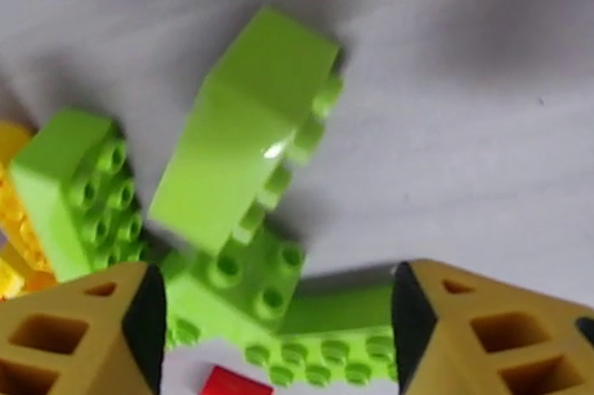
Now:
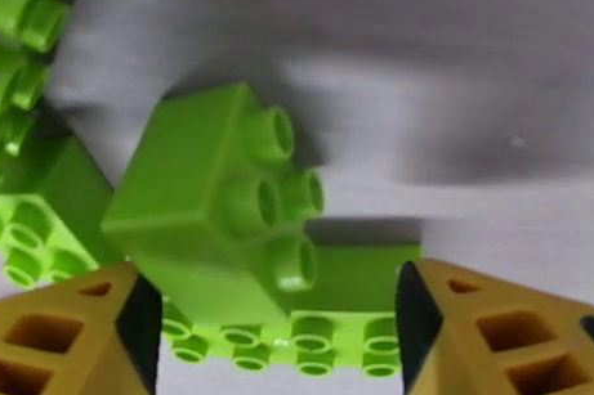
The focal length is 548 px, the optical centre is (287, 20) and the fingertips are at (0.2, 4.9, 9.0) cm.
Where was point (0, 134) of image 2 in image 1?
[111, 256]
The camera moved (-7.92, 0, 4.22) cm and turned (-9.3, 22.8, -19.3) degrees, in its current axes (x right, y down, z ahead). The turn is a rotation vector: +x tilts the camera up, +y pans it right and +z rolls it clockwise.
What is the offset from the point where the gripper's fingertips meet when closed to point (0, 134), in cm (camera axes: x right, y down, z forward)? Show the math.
Same point in image 1: (111, 256)
Lens distortion: too large to triangulate
Estimated depth ≈ 7.6 cm
Right of the camera ≈ -4.6 cm
Down from the camera ≈ 1.8 cm
Offset = (right, down, depth) - fingertips = (-4.6, 1.8, 7.6) - (0.2, 4.9, 9.0) = (-4.8, -3.1, -1.4) cm
Would the fingertips close on that exact spot? no
